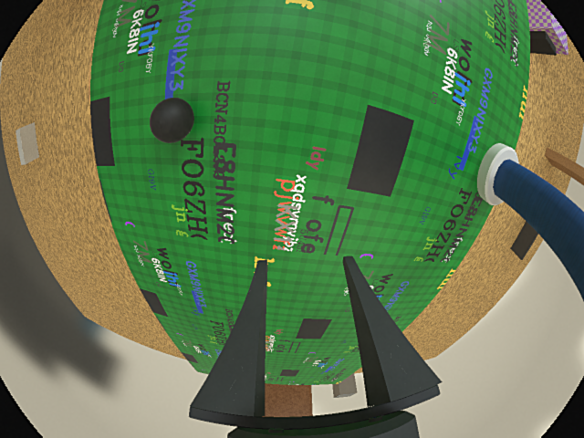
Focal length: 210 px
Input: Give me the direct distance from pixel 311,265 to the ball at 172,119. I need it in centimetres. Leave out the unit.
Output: 23.2
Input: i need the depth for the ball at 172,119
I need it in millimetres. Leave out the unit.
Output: 134
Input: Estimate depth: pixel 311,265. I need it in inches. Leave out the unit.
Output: 10.6
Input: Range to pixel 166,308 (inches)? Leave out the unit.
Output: 13.7
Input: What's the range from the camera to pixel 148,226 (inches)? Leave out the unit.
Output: 9.3
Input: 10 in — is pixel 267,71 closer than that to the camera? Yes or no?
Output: Yes.
